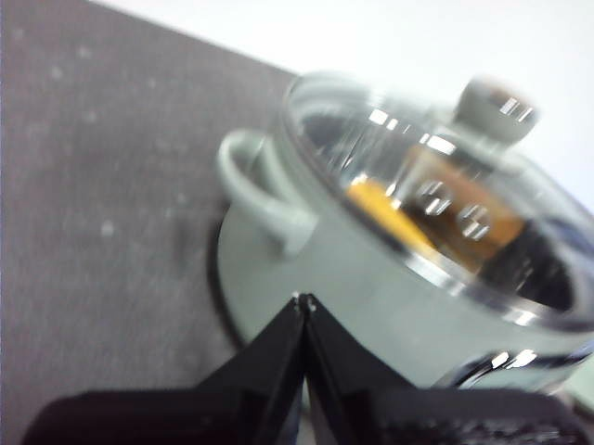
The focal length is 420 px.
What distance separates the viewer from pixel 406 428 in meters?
0.052

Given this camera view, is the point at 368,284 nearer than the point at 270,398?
No

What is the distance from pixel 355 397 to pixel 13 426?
206 mm

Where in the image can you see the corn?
(385, 209)

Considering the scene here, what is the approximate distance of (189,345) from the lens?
266mm

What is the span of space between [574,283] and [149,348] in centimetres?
27.5

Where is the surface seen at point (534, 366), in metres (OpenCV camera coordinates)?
(0.111, 0.070, 0.205)

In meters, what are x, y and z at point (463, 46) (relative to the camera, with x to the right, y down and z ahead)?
(0.312, -0.345, 0.828)

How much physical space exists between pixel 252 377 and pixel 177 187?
12.68 inches

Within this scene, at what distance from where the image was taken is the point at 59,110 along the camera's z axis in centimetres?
39.6

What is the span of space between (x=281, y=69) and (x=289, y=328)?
723 mm

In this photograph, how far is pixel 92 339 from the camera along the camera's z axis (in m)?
0.243

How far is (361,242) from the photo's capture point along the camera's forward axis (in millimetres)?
191

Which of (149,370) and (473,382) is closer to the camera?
(473,382)

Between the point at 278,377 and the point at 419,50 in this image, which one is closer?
the point at 278,377

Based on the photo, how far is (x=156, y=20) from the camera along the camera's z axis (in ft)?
2.229

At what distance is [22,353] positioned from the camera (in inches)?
8.75

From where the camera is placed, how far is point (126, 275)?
0.286 metres
